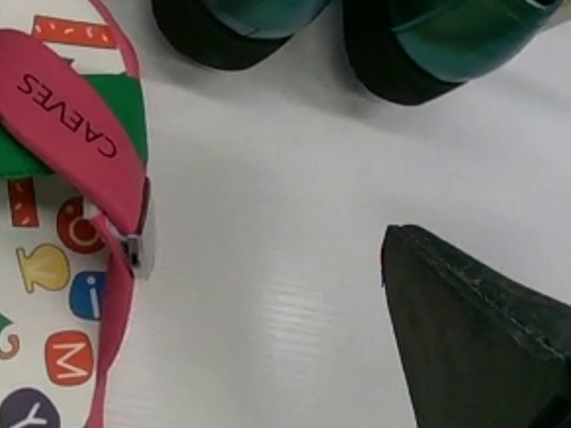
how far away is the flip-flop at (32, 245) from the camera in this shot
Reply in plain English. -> 323 mm, roughly.
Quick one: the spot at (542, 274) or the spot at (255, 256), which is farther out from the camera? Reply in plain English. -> That would be the spot at (542, 274).
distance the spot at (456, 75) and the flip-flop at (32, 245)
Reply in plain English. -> roughly 234 mm
